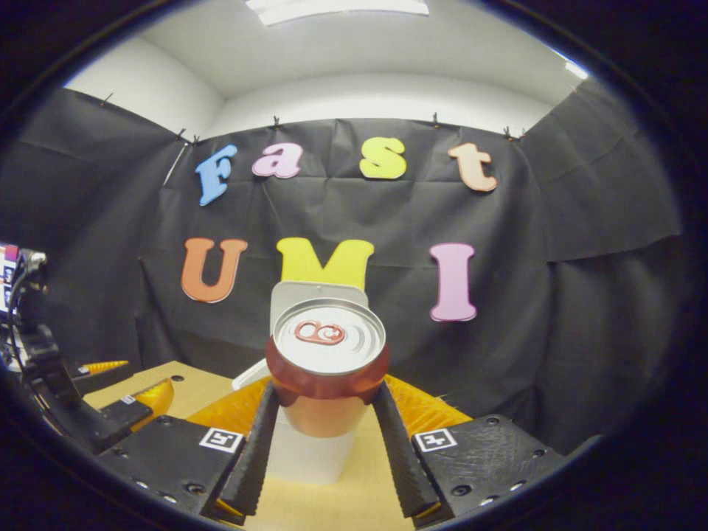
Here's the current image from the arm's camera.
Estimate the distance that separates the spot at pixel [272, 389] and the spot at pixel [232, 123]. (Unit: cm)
193.7 cm
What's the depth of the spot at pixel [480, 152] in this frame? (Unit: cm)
83.3 cm
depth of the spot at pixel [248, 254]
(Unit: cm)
83.8 cm
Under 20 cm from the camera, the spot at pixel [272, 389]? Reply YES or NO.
YES
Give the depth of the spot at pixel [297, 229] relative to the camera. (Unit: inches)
33.4 in
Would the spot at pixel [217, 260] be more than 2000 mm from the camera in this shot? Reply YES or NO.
NO
